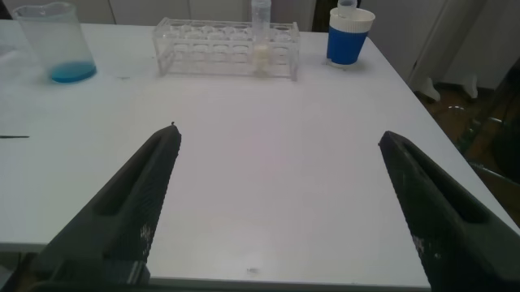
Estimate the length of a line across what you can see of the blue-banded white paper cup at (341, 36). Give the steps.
Physical size ≈ 6.2 cm
Edge pixels: (329, 36), (364, 38)
Apparent size = √((364 - 329)² + (38 - 36)²) = 35 px
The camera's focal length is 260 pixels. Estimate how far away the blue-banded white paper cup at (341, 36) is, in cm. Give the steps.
Distance from the camera = focal length × physical size / apparent size = 260 × 6.2 / 35 = 46.1 cm
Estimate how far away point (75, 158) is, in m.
0.310
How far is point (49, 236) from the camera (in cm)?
23.6
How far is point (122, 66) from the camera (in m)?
0.480
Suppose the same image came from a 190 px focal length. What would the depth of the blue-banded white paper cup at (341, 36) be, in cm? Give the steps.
Distance from the camera = focal length × physical size / apparent size = 190 × 6.2 / 35 = 33.7 cm
